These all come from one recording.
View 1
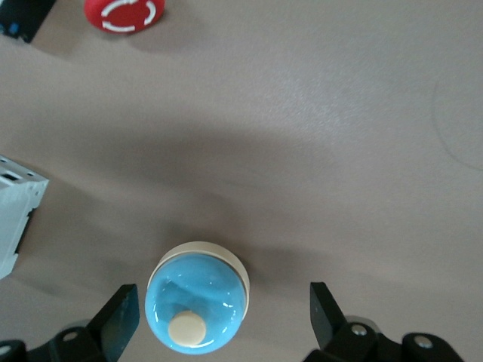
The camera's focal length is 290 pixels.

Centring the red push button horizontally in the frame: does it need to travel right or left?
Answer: right
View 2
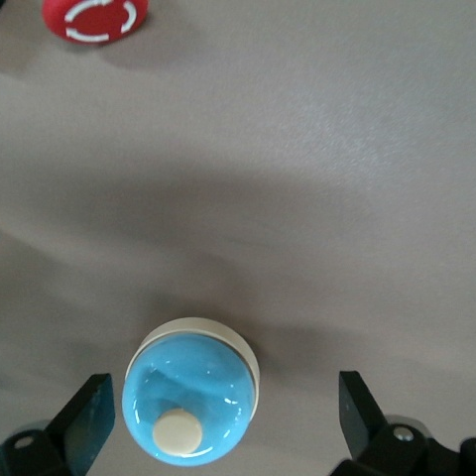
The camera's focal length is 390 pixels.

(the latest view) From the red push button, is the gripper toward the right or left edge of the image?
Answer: right
